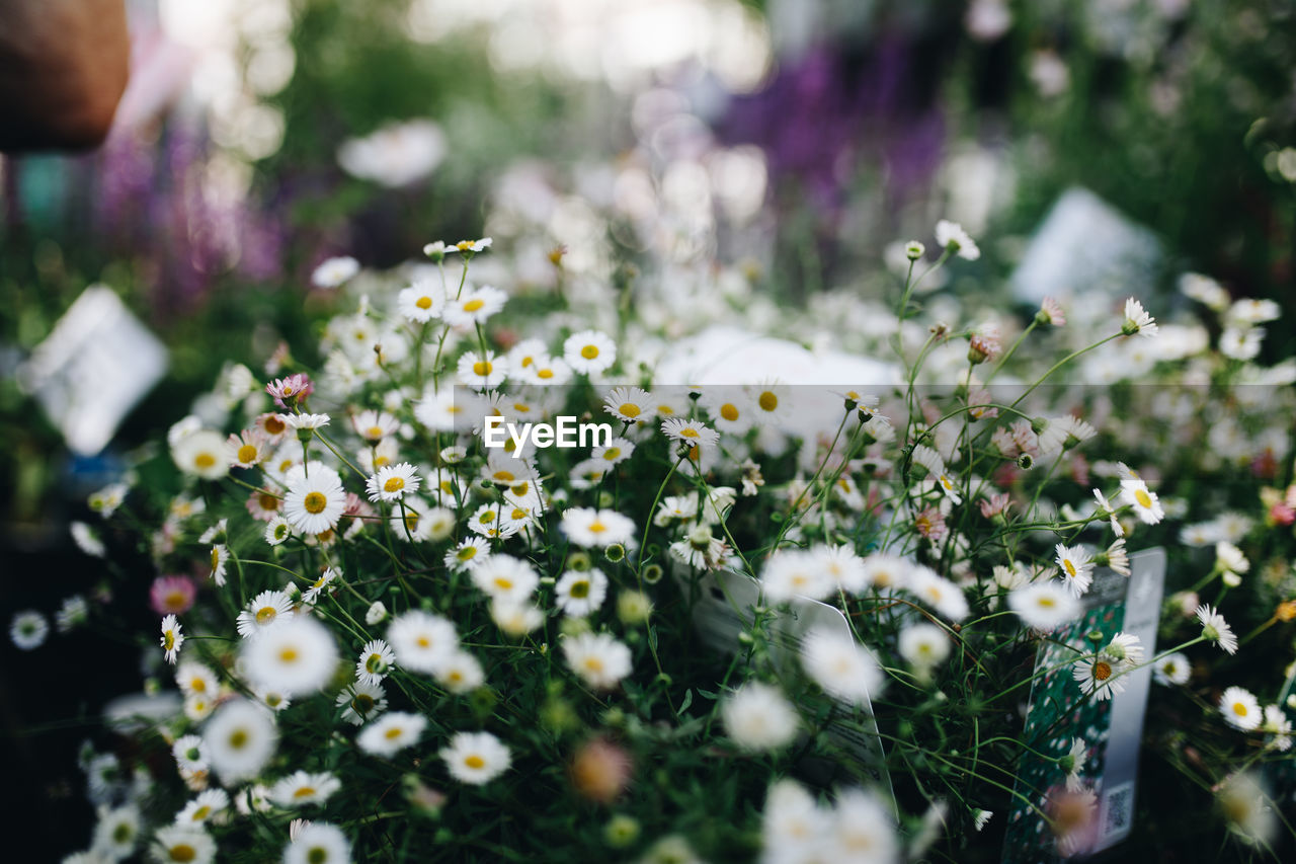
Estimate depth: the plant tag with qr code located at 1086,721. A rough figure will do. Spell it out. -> Twenty-four centimetres.
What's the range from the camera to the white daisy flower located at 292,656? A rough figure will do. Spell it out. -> Seventeen centimetres.
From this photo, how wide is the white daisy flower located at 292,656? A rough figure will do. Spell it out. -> Two centimetres.
